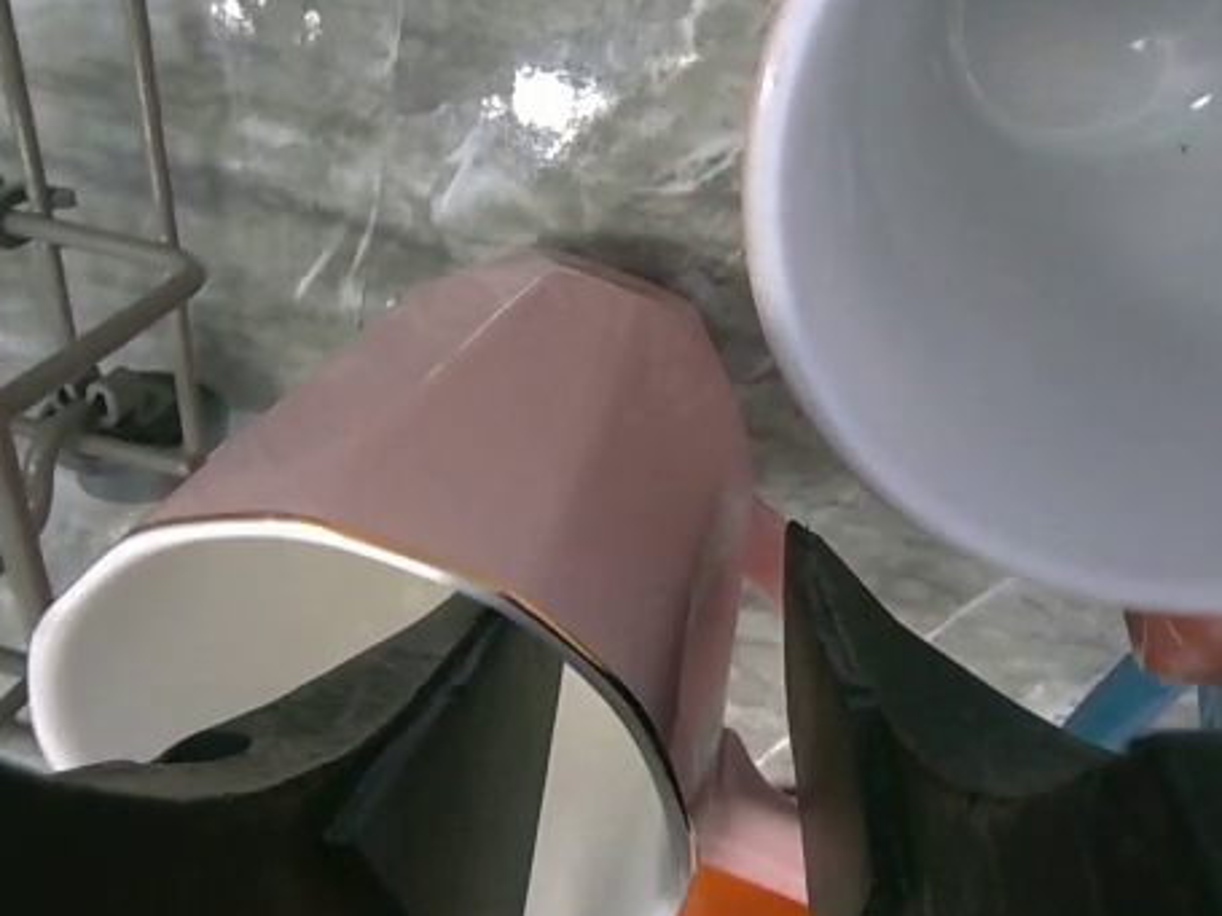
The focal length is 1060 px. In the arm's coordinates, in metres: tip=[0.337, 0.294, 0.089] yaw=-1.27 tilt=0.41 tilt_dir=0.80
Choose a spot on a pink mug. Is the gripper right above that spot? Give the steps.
Pink mug: pixel (522, 447)
Spot straight below the gripper: (670, 552)
Gap right in the image ~ -0.020 m
Gap up in the image ~ 0.017 m
Image right, in the arm's axes = (cos(yaw), sin(yaw)) = (cos(-1.27), sin(-1.27)) = (0.296, -0.955)
Image up, in the arm's axes = (-sin(yaw), cos(yaw)) = (0.955, 0.296)
Move = gap right * image right + gap up * image up = -0.020 * (0.296, -0.955) + 0.017 * (0.955, 0.296) = (0.010, 0.024) m
New position = tip + move = (0.337, 0.294) + (0.010, 0.024) = (0.347, 0.318) m
Distance to move = sqrt(0.010**2 + 0.024**2) = 0.026 m
Lined up (within 0.02 m)? 0.026 >= 0.02, so no
